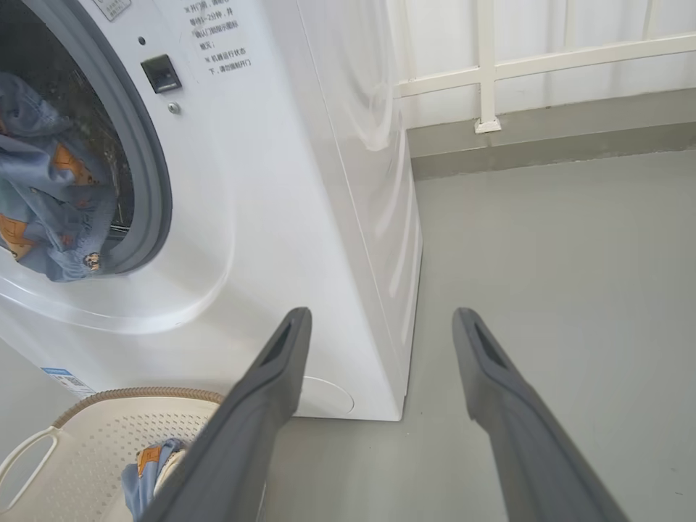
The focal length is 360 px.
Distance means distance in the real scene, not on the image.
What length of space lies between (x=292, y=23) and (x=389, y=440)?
0.456 metres

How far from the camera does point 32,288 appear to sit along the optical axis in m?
0.451

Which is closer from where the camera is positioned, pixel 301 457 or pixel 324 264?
pixel 324 264

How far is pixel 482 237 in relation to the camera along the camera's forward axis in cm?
75.1

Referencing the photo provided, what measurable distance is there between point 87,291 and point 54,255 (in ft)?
0.284

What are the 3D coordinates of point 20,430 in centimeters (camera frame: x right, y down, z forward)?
(-59.9, 31.0, 66.2)

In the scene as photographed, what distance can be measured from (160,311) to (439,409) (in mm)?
368

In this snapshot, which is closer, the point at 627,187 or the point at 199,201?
the point at 199,201

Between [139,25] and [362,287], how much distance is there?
0.244m

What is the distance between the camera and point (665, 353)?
44.5 cm

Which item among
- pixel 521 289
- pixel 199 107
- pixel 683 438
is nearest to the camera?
pixel 199 107

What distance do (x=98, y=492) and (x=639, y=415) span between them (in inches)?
27.38

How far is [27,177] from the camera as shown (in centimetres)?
29.7

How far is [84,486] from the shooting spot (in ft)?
1.547

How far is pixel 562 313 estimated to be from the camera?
0.542m

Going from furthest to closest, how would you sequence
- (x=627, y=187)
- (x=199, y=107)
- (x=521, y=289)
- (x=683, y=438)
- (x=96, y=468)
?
(x=627, y=187), (x=521, y=289), (x=96, y=468), (x=683, y=438), (x=199, y=107)

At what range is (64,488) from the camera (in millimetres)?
452

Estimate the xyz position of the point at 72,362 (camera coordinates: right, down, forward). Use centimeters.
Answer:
(-39.5, 14.5, 52.8)

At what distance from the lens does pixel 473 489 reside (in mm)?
389

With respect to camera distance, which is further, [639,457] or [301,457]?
[301,457]

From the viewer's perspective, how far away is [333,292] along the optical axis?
31.7cm

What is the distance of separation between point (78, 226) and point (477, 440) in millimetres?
491

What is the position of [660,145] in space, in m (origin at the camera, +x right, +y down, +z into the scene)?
(0.790, -0.294, 0.843)
